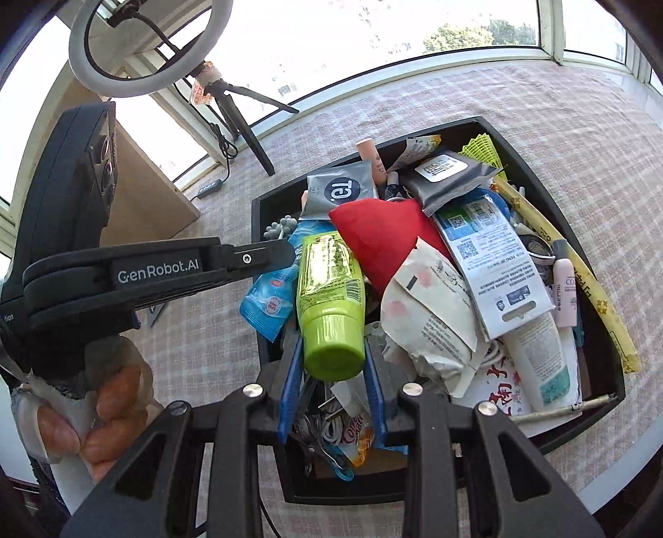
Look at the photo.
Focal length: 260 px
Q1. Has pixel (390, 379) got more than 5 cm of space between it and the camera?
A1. yes

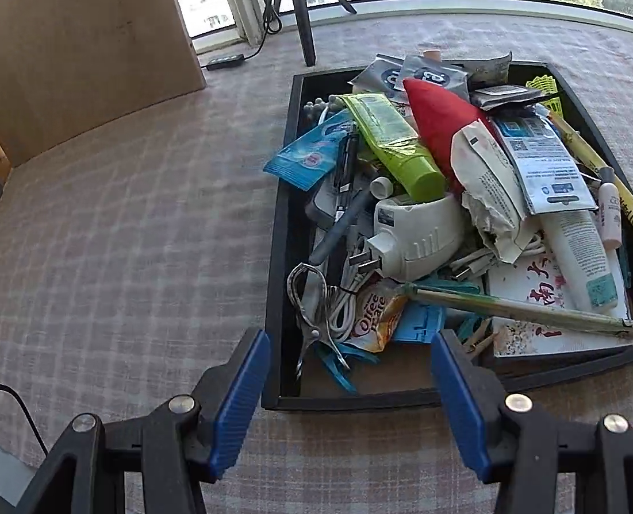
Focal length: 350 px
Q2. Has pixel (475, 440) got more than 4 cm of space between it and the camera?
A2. yes

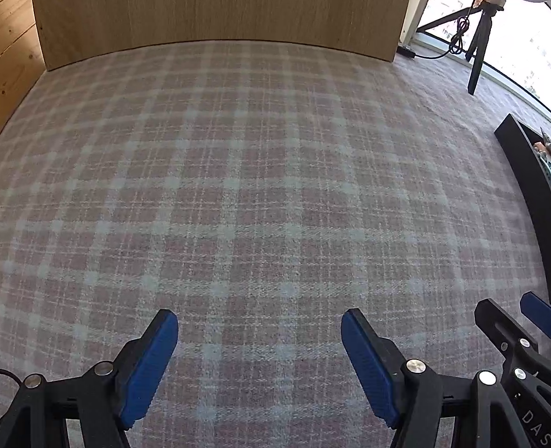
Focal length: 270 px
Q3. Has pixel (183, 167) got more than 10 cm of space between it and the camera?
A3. yes

